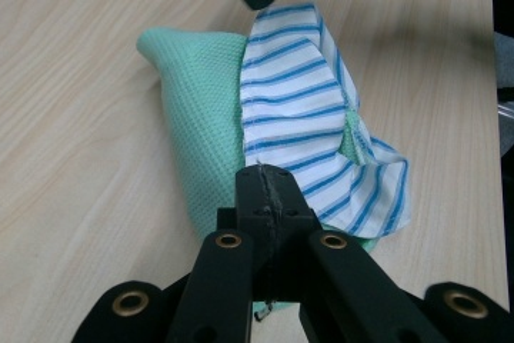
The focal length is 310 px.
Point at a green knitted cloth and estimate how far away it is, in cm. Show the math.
Position in the image: (194, 57)
Opposite edges: (188, 209), (192, 31)
Apparent span = √((192 − 188)² + (209 − 31)²) = 178 px
Real span ≈ 9.6 cm
Depth = focal length × real span ÷ apparent span = 310 × 9.6 ÷ 178 = 16.7 cm
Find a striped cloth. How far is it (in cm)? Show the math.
Position in the image: (297, 89)
Opposite edges: (251, 36), (371, 237)
Apparent span = √((371 − 251)² + (237 − 36)²) = 234 px
Real span ≈ 12.4 cm
Depth = focal length × real span ÷ apparent span = 310 × 12.4 ÷ 234 = 16.4 cm
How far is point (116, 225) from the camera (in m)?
0.163
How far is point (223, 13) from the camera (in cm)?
25.5
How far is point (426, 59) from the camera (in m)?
0.257
